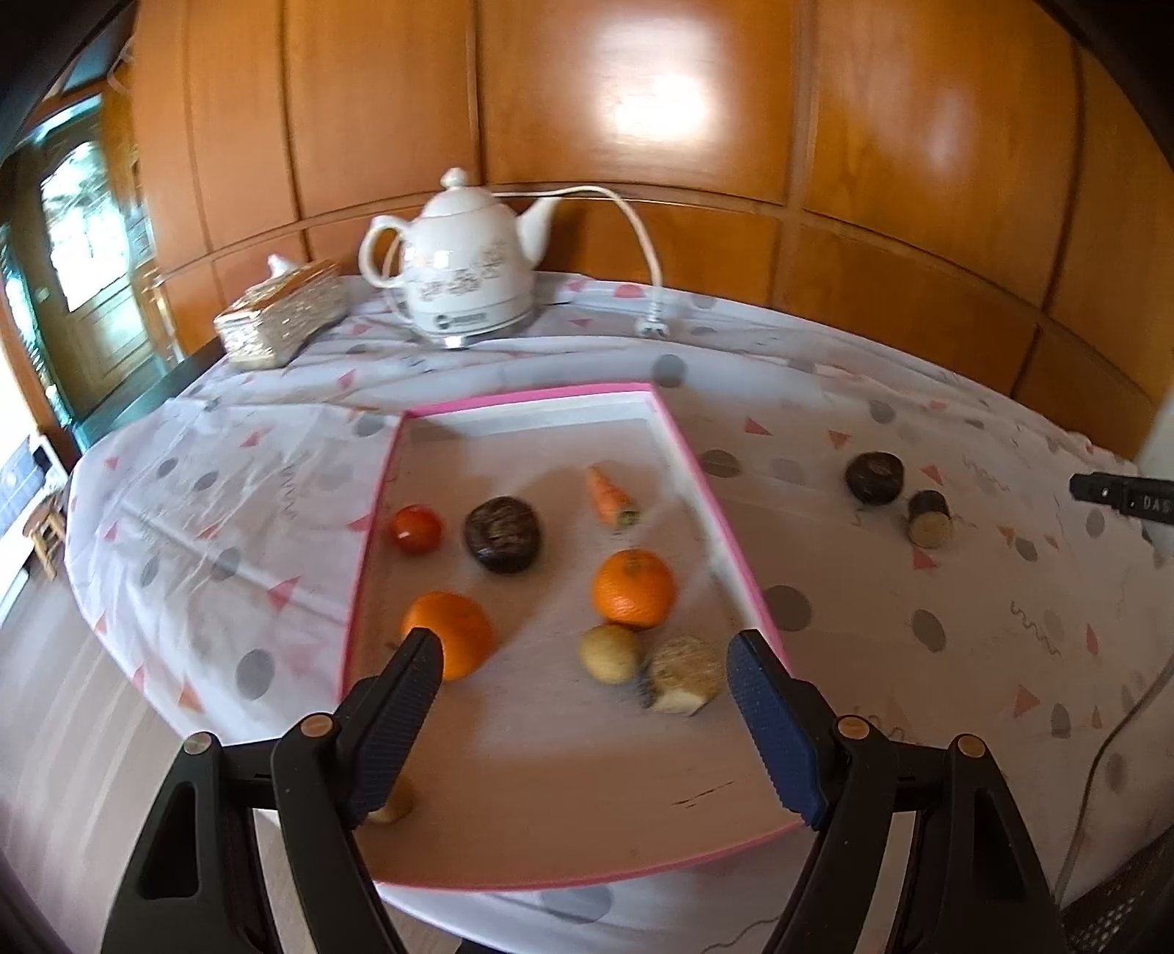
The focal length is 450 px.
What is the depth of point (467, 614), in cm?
19.0
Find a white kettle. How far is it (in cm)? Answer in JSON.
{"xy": [470, 256], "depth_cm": 39.3}
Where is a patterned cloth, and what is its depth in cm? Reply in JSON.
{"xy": [221, 518], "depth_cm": 27.9}
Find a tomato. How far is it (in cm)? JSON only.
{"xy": [413, 528], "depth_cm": 23.9}
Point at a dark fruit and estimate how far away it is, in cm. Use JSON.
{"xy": [503, 538], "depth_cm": 23.1}
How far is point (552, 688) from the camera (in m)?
0.196
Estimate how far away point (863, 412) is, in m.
0.370
